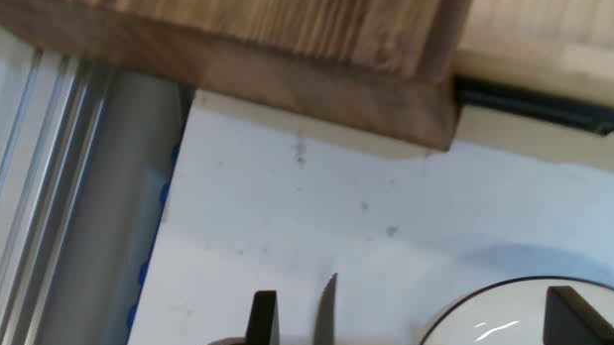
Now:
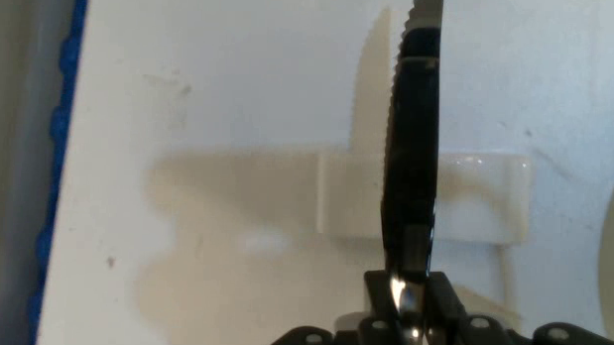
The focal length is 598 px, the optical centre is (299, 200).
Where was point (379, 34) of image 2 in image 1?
[282, 288]
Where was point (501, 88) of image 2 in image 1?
[341, 318]
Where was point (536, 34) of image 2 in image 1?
[356, 291]
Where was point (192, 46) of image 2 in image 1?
[193, 290]
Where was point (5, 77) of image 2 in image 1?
[103, 284]
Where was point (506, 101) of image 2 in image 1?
[343, 325]
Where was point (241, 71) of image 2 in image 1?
[215, 304]
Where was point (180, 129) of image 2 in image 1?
[183, 333]
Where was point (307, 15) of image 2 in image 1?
[248, 277]
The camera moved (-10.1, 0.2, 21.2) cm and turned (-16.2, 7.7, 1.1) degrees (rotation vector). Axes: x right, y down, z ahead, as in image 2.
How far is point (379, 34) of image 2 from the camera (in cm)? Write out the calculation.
In image 1: (282, 288)
Lens distortion: small
Without the rotation = (282, 288) rotated by (16.2, -7.7, -1.1) degrees = (200, 119)
Disparity in x = 200 - 379 = -179 px
Pixels from centre = 200 - 299 = -99 px
Depth = (focal length * move right - pixels from centre * move ahead) / disparity = (598 * (-10.1) - (-99) * 21.2) / (-179) = (-6039.8 - (-2098.8)) / (-179) = -3941 / (-179) = 22.0 cm
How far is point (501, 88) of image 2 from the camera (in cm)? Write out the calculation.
In image 1: (341, 318)
Lens distortion: small
Without the rotation = (341, 318) rotated by (16.2, -7.7, -1.1) degrees = (261, 147)
Disparity in x = 261 - 501 = -240 px
Pixels from centre = 261 - 299 = -38 px
Depth = (focal length * move right - pixels from centre * move ahead) / disparity = (598 * (-10.1) - (-38) * 21.2) / (-240) = (-6039.8 - (-805.6)) / (-240) = -5234.2 / (-240) = 21.8 cm
